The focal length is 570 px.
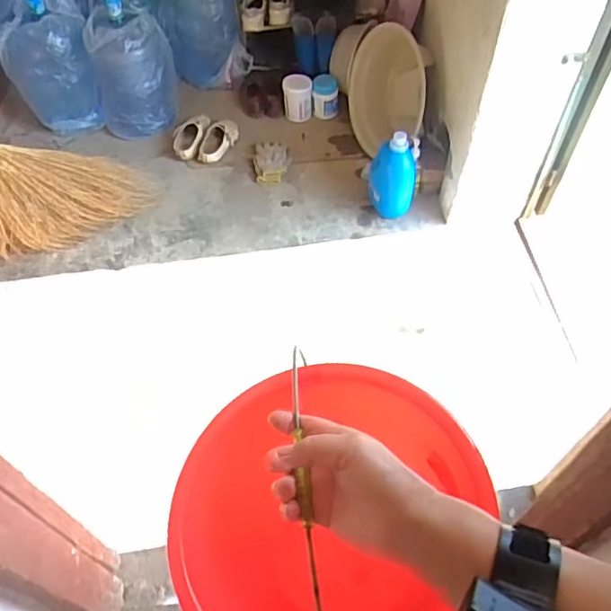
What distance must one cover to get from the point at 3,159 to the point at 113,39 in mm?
533

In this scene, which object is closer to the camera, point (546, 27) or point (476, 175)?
point (546, 27)

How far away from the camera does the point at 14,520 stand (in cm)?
78.9

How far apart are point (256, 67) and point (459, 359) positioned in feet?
4.437

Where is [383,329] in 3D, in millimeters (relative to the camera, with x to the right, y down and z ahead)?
(223, 68, 1634)

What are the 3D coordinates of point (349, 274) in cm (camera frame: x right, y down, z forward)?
(13.0, -9.3, 170.1)

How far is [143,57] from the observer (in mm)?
1879

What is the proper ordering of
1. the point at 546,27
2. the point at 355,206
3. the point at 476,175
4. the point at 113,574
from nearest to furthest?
the point at 113,574
the point at 546,27
the point at 476,175
the point at 355,206

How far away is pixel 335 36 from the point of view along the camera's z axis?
78.34 inches

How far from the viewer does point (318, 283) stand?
1695mm

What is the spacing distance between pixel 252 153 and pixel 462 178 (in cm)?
74.0

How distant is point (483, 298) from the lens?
167.9 cm

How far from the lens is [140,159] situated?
2.016 metres

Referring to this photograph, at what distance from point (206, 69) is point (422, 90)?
0.860 meters

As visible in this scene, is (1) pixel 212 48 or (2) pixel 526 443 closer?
(2) pixel 526 443

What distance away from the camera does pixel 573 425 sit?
1.268 meters

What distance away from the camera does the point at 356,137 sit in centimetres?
208.0

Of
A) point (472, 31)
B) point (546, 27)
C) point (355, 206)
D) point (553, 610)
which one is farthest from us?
point (355, 206)

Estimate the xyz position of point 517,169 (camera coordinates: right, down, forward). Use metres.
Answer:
(0.624, -0.401, 1.679)

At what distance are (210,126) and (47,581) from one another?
5.225 feet

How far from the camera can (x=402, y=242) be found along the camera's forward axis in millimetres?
1791

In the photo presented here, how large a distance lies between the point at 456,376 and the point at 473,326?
15.9 cm
